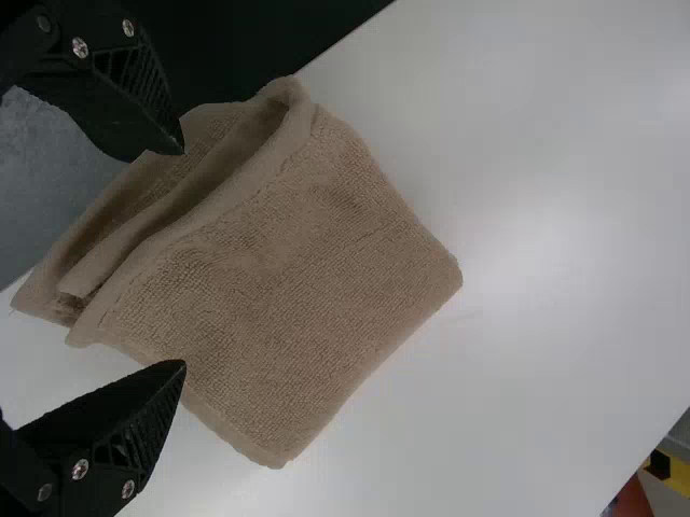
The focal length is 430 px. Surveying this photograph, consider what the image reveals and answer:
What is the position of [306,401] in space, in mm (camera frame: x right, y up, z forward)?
(-27, -92, 267)

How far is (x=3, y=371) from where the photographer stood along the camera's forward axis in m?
0.231

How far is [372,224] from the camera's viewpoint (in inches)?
10.78

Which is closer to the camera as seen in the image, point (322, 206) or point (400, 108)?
point (322, 206)

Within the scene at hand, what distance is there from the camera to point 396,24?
0.286m

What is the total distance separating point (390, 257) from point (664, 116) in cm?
34.7

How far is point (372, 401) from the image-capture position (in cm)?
34.4

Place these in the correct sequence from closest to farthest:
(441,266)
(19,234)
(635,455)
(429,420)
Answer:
(441,266) < (429,420) < (635,455) < (19,234)

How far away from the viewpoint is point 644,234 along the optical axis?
1.450 feet

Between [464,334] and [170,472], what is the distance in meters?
0.249

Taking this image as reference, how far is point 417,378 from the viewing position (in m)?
0.358

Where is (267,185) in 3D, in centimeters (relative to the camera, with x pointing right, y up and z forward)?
(-4.6, 3.9, 23.7)

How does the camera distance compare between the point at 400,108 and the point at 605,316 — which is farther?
the point at 605,316

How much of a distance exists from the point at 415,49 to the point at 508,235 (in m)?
0.172

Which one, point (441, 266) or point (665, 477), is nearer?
point (441, 266)

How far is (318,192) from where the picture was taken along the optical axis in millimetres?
255

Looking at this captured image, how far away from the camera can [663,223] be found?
451mm

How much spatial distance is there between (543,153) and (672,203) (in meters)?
0.200

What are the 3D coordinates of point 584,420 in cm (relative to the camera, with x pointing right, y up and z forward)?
(25.8, -18.1, 46.2)

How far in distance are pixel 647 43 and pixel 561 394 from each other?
34.9cm

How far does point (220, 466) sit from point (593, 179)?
402mm

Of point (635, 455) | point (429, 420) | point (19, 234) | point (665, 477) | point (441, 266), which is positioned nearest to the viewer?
point (441, 266)

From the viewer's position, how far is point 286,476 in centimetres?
32.6
